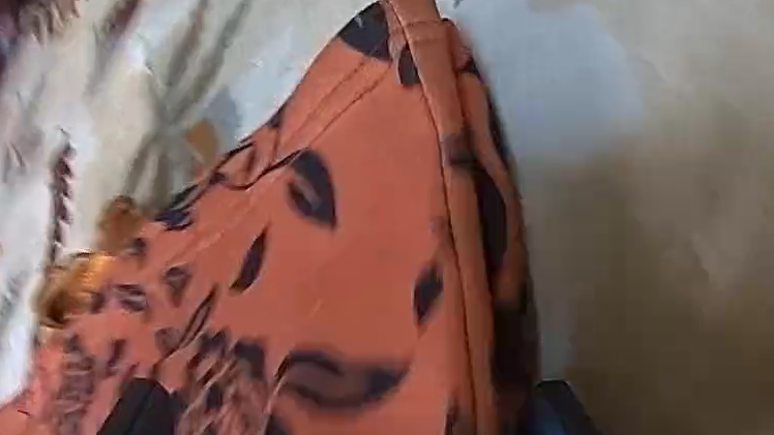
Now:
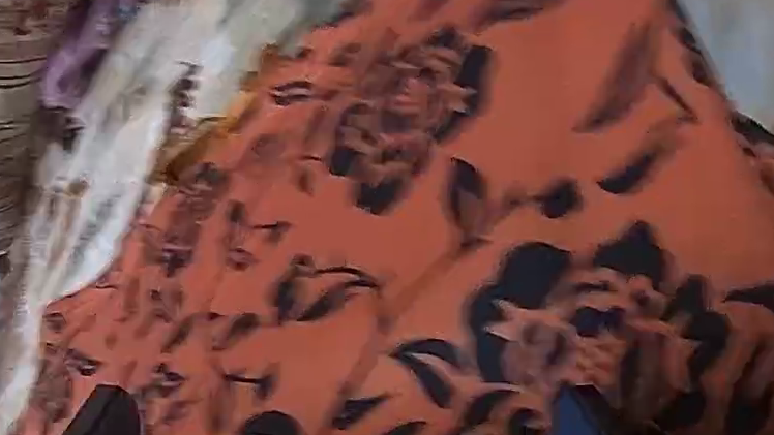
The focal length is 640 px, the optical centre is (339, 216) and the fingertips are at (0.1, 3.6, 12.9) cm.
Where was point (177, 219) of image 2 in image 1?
[64, 378]
